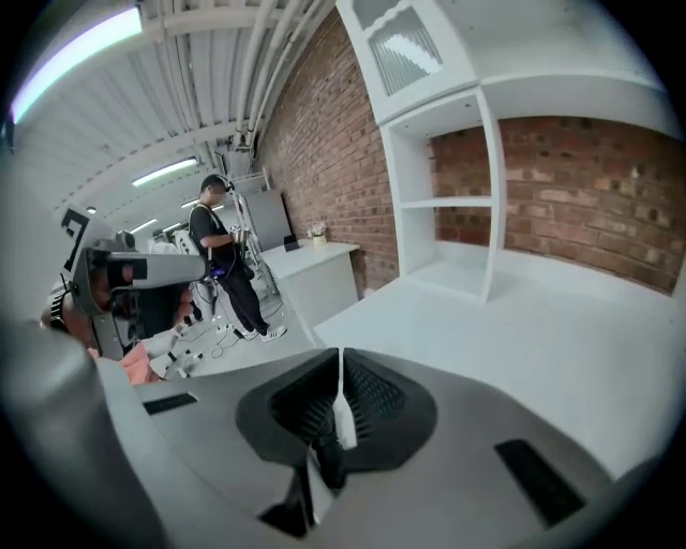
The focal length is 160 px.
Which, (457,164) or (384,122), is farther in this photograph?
(457,164)

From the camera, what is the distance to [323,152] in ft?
3.63

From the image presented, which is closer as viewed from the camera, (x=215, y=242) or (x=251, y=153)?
(x=215, y=242)

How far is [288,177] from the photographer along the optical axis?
71.66 inches

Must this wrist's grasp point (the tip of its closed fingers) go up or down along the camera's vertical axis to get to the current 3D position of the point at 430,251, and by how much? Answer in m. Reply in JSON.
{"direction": "up", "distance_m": 0.132}

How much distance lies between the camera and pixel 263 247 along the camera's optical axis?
2.27 meters

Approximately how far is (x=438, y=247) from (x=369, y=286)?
75.8 centimetres

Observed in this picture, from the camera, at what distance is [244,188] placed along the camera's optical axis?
2575 mm

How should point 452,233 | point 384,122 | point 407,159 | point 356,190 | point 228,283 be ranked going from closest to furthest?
point 384,122 → point 407,159 → point 452,233 → point 356,190 → point 228,283

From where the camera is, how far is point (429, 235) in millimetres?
595

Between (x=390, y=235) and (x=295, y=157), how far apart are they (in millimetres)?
1402

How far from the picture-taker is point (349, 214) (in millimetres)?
1163

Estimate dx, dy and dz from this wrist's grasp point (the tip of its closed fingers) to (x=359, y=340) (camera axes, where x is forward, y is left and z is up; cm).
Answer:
(24.4, -4.5, -10.7)

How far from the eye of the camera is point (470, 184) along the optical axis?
479 mm

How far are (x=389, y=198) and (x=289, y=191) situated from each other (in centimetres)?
162.2

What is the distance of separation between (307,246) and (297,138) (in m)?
1.10

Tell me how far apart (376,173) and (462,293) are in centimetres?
76.3

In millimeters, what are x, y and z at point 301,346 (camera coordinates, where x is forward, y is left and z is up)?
(1425, 391, -727)

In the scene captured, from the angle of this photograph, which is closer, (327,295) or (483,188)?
(483,188)

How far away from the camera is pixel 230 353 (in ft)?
4.72

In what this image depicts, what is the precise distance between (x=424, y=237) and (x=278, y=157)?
2.28m

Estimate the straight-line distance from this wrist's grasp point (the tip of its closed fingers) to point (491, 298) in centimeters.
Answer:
46.7

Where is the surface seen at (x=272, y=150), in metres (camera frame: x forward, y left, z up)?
(1.934, 1.027, 1.759)

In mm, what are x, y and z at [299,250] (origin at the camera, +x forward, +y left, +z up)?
(1477, 406, 190)

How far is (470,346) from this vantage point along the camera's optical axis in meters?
0.26

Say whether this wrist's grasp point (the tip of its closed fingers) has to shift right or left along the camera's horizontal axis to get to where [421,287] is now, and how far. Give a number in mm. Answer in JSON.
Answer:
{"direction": "right", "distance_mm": 256}

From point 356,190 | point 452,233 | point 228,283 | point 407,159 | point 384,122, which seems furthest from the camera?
point 228,283
